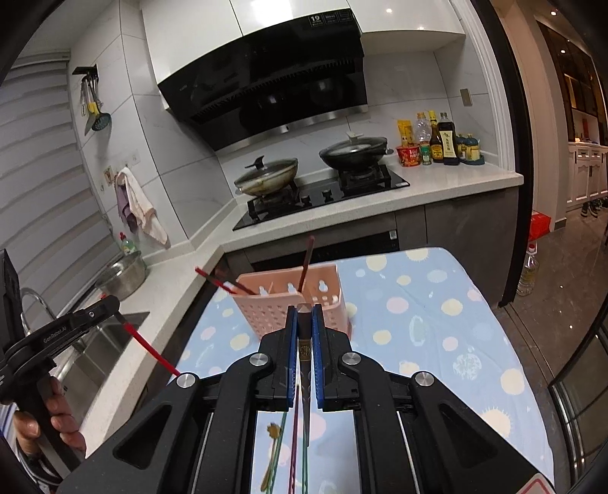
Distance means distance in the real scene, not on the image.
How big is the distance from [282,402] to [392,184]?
0.943 meters

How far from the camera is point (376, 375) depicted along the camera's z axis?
6.7 cm

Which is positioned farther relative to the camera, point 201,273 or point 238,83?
point 238,83

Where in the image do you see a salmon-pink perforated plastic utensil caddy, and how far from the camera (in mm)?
(265, 310), 386 mm

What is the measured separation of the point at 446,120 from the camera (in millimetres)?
838

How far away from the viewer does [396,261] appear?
0.552 meters

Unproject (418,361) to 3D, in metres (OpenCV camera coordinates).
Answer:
(0.185, 0.173, 0.325)

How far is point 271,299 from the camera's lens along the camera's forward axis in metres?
0.365

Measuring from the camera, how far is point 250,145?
4.085 ft

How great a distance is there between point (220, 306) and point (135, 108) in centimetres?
85.5

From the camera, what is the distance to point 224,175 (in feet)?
4.398

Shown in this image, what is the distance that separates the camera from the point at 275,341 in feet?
0.303

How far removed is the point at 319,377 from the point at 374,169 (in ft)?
3.477

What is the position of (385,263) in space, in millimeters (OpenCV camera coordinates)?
(198, 20, 560)

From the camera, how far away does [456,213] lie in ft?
2.524

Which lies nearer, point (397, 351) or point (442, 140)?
point (397, 351)

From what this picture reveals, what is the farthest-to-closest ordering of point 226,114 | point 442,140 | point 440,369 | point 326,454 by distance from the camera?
point 226,114 → point 442,140 → point 440,369 → point 326,454

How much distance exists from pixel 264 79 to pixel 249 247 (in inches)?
28.69
